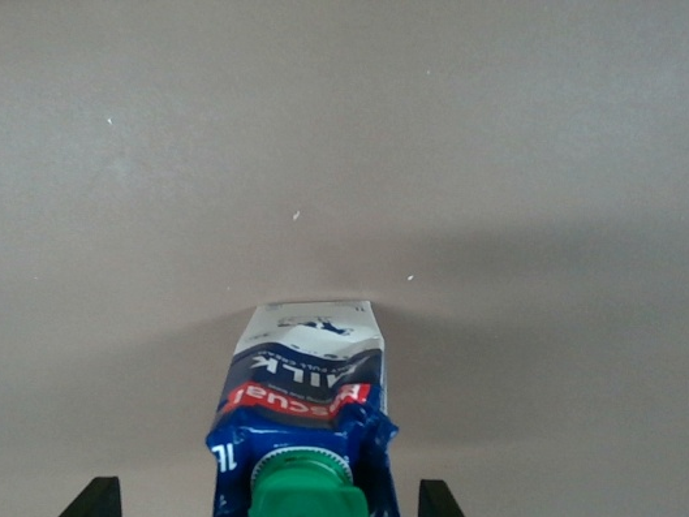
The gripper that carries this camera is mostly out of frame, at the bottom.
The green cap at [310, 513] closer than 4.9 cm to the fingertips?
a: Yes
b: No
a: Yes

